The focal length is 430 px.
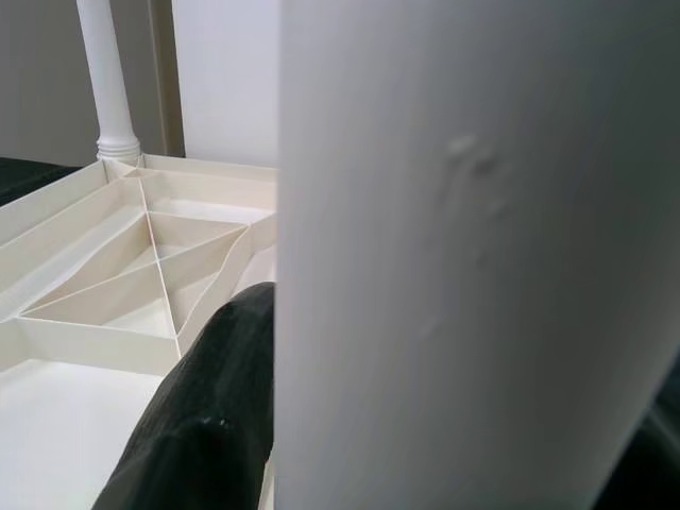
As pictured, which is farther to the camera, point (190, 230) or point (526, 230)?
point (190, 230)

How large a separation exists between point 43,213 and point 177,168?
0.504ft

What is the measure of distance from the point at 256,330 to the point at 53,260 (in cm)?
35.2

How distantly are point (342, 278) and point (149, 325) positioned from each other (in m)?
0.280

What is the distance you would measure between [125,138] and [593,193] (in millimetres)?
562

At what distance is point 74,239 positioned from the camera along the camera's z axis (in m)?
0.382

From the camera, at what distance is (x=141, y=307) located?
0.312 m

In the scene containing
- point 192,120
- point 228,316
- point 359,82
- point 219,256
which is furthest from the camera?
point 192,120

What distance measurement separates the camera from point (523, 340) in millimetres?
55

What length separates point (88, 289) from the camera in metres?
0.296

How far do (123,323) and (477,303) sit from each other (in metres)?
0.300

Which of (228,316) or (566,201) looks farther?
(228,316)

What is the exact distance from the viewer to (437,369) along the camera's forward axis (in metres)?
0.056

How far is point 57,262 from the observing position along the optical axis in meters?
0.349

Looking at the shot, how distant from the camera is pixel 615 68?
43 mm

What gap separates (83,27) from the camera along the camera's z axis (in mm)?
468

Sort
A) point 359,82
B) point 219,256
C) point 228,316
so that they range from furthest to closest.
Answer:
point 219,256, point 228,316, point 359,82

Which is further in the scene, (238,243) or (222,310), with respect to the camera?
(238,243)

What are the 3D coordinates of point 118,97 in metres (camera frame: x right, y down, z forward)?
(-0.252, -0.175, 0.498)

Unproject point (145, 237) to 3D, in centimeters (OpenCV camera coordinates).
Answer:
(-17.2, -1.0, 38.6)

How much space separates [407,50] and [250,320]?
5.0cm

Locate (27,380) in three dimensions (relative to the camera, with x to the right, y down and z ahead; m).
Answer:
(-0.178, 0.077, 0.248)

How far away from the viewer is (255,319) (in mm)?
74
